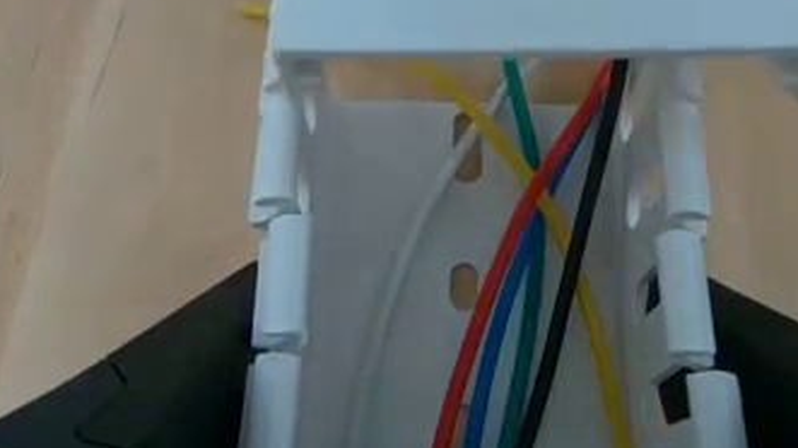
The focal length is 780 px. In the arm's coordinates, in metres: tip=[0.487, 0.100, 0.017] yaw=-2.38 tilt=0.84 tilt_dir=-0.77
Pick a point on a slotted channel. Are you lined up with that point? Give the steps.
Slotted channel: at (290, 249)
Going straight down, the gripper lands at: (476, 309)
Offset right in the image ≈ -0.021 m
Offset up in the image ≈ -0.003 m
Image right, in the arm's axes = (cos(yaw), sin(yaw)) = (cos(-2.38), sin(-2.38)) = (-0.724, -0.690)
Image up, in the arm's axes = (-sin(yaw), cos(yaw)) = (0.690, -0.724)
Move = offset right × image right + offset up × image up = -0.021 × (-0.724, -0.690) + (-0.003) × (0.690, -0.724) = (0.013, 0.017) m
Target = tip + move = (0.487, 0.100) + (0.013, 0.017) = (0.500, 0.117) m
Distance to move = √(0.013² + 0.017²) = 0.021 m
Lined up (within 0.02 m)? 0.021 ≥ 0.02, so no
